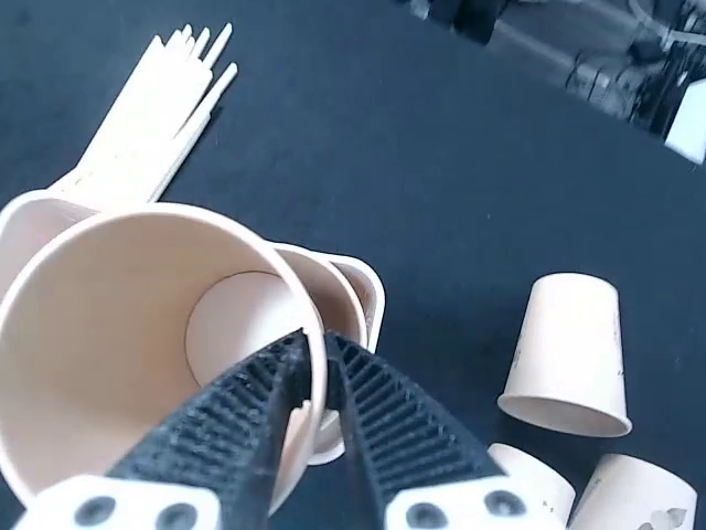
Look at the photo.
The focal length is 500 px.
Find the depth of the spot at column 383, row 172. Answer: 15.3in.
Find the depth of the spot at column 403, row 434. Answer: 3.7in.
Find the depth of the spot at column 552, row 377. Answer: 11.3in.
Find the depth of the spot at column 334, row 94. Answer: 15.8in.
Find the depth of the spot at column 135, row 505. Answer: 2.9in.
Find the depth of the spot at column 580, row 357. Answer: 11.4in.
